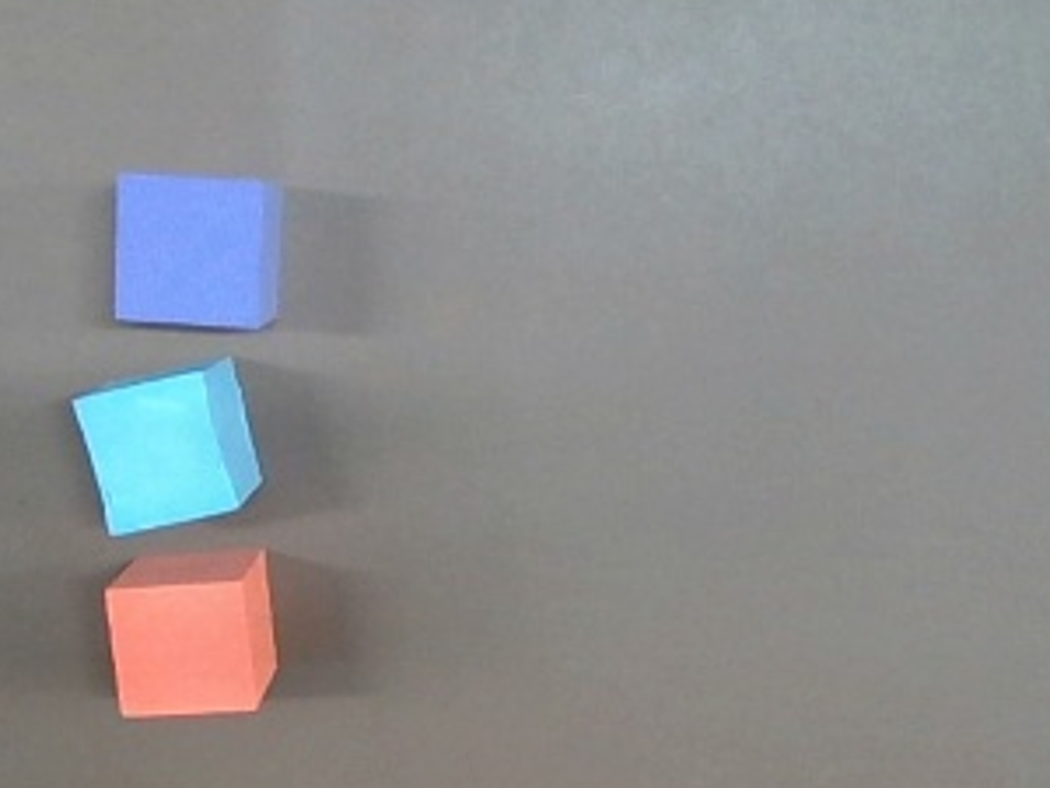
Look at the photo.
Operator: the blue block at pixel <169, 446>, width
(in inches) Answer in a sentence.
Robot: Side to side, the width of the blue block at pixel <169, 446> is about 2.8 inches.
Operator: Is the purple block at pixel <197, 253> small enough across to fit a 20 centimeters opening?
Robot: Yes
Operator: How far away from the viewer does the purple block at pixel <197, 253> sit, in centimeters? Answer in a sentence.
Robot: The z-distance from the camera to the purple block at pixel <197, 253> is 55.2 centimeters.
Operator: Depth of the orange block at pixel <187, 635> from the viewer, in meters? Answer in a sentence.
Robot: Relative to the camera, the orange block at pixel <187, 635> sits at a depth of 0.597 meters.
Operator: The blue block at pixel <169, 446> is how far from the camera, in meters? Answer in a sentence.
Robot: The distance from the camera to the blue block at pixel <169, 446> is 0.574 meters.
